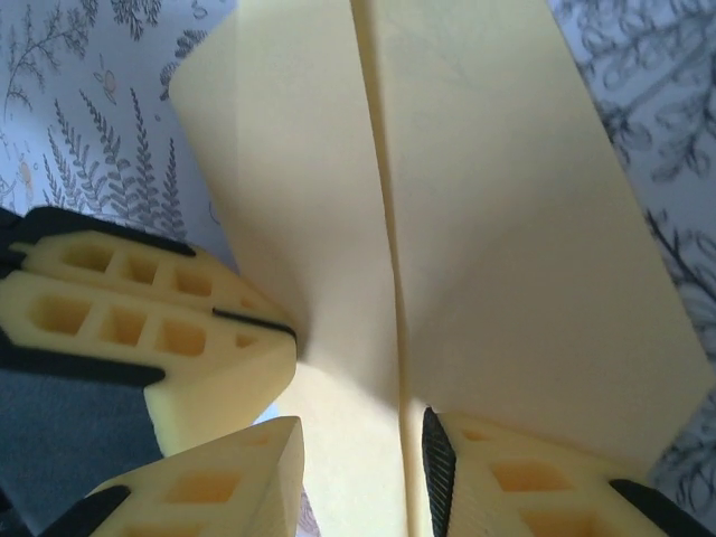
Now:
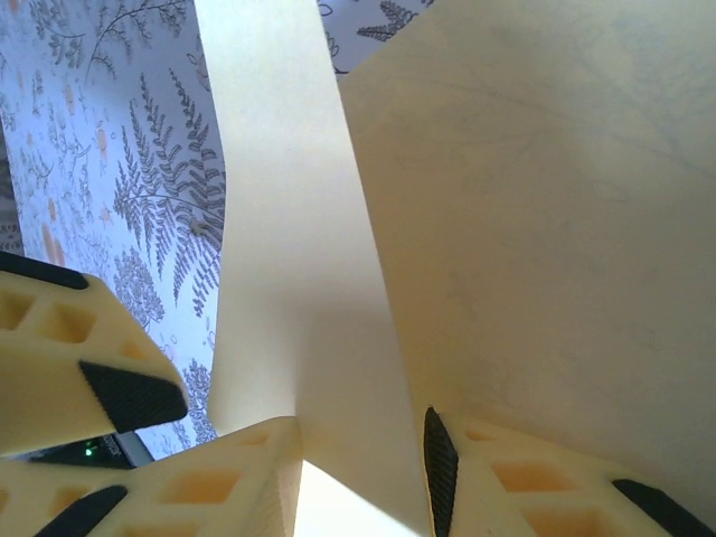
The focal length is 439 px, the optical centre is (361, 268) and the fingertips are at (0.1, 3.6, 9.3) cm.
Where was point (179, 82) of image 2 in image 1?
[90, 101]
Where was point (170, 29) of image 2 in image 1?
[76, 53]
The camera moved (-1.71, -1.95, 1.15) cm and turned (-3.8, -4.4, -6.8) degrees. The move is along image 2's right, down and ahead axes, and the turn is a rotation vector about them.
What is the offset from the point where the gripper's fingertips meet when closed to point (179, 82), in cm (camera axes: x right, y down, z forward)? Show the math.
In image 1: (90, 101)
Lens distortion: small
Corrected for the turn = (90, 101) rotated by (3.8, 4.4, 6.8) degrees = (150, 46)
Disparity in y = 46 - 82 = -36 px
Pixels from centre = 46 - 268 = -222 px
Depth = (focal length · move down - pixels from centre · move ahead) / disparity = (439 · (-1.95) - (-222) · 1.15) / (-36) = (-856.05 - (-255.3)) / (-36) = -600.75 / (-36) = 16.7 cm
Right of the camera = (x - centre x) · depth / focal length = (179 - 361) · 16.7 / 439 = -6.9 cm
Down from the camera = (y - centre y) · depth / focal length = (82 - 268) · 16.7 / 439 = -7.1 cm
From the fingertips = (right, down, depth) - fingertips = (-6.9, -7.1, 16.7) - (0.1, 3.6, 9.3) = (-7.0, -10.7, 7.4) cm
Between the fingers? no
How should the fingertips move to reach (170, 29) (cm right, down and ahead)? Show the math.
In image 1: (76, 53)
Lens distortion: small
Corrected for the turn = (76, 53) rotated by (3.8, 4.4, 6.8) degrees = (141, -4)
Disparity in y = -4 - 29 = -33 px
Pixels from centre = -4 - 268 = -272 px
Depth = (focal length · move down - pixels from centre · move ahead) / disparity = (439 · (-1.95) - (-272) · 1.15) / (-33) = (-856.05 - (-312.8)) / (-33) = -543.25 / (-33) = 16.5 cm
Right of the camera ≈ -7.3 cm
Down from the camera ≈ -9.1 cm
From the fingertips = (right, down, depth) - fingertips = (-7.3, -9.1, 16.5) - (0.1, 3.6, 9.3) = (-7.4, -12.7, 7.2) cm
Between the fingers? no
